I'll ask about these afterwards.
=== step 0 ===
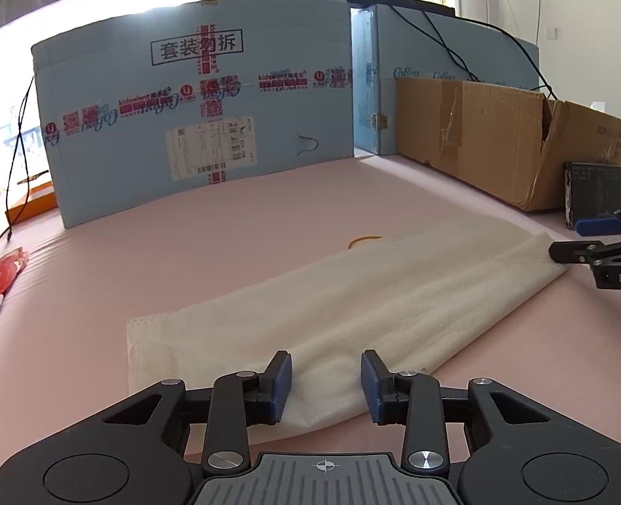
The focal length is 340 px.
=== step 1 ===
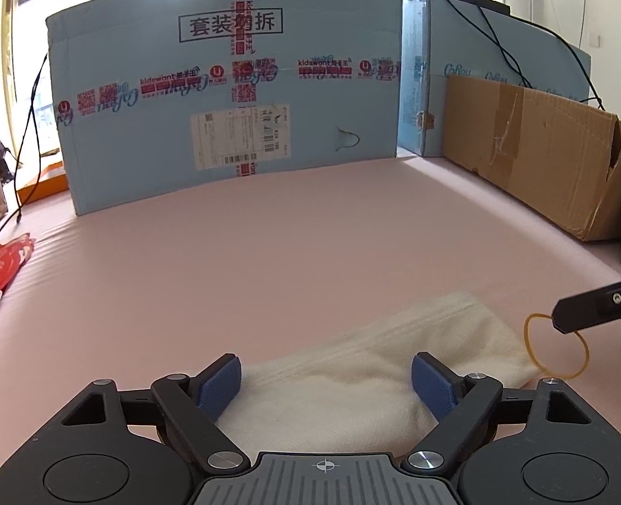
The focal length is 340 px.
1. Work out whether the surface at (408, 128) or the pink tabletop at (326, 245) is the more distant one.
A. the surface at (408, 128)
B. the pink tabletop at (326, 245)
A
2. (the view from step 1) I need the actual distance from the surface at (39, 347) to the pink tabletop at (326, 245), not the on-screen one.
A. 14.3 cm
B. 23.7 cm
B
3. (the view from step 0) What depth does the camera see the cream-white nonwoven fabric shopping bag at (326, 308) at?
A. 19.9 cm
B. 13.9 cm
A
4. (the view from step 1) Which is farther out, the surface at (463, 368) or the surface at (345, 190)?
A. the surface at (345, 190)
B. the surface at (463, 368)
A
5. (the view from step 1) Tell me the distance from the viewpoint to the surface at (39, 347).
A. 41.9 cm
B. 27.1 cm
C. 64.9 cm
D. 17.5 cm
D
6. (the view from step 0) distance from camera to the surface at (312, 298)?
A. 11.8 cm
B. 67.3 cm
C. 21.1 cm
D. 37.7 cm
C
